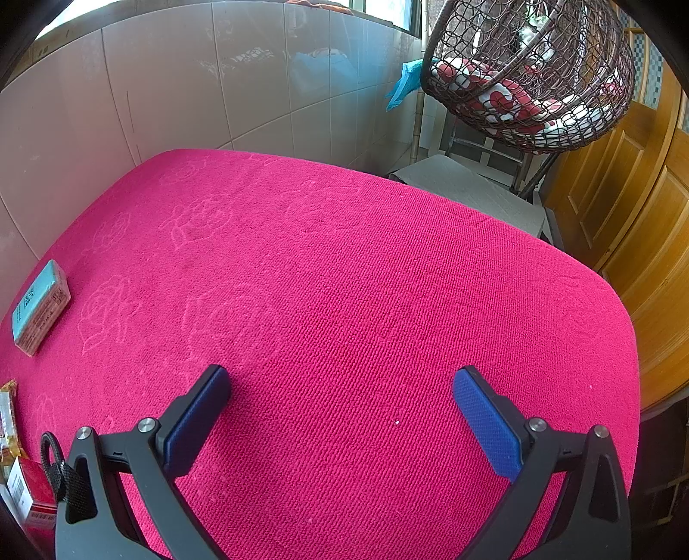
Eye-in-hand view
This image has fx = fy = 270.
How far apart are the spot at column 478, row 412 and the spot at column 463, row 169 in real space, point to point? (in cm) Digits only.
121
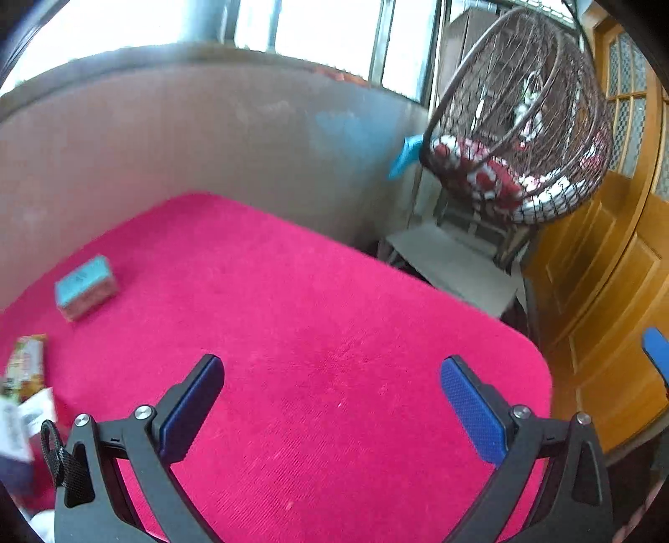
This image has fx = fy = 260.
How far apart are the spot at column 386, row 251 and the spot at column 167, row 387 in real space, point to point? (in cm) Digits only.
110
